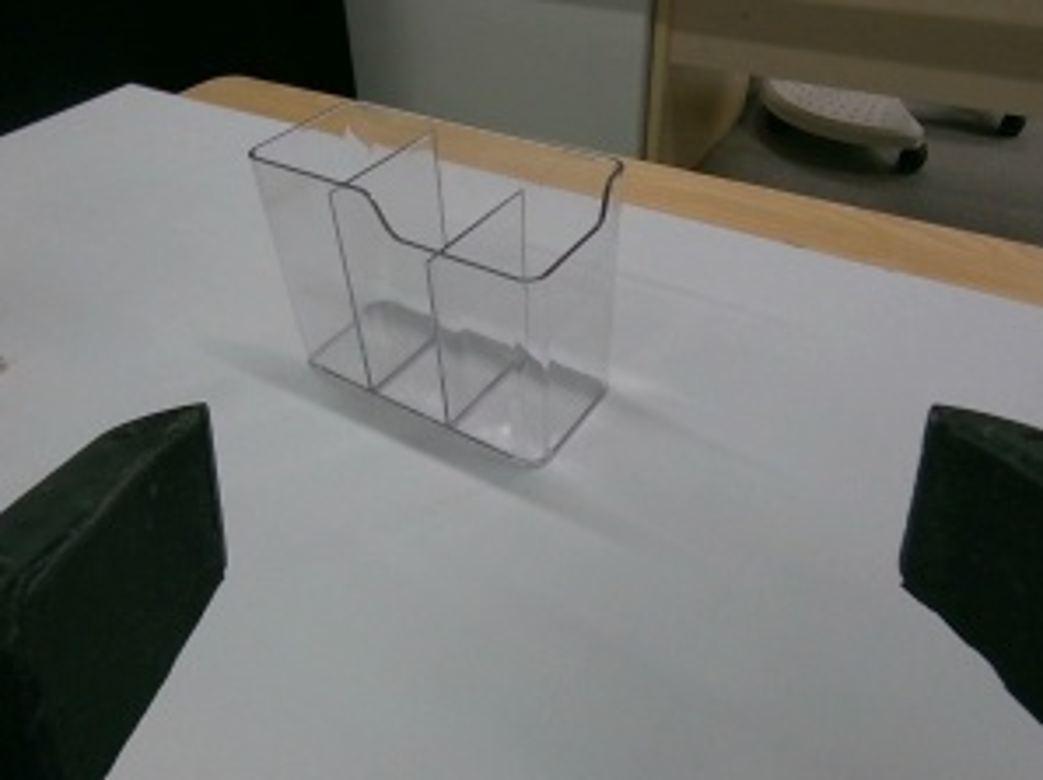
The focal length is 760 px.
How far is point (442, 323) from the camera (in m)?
0.269
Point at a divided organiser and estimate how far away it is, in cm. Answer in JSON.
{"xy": [505, 330], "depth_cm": 25.1}
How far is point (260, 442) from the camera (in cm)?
30.9
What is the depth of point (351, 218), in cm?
26.3
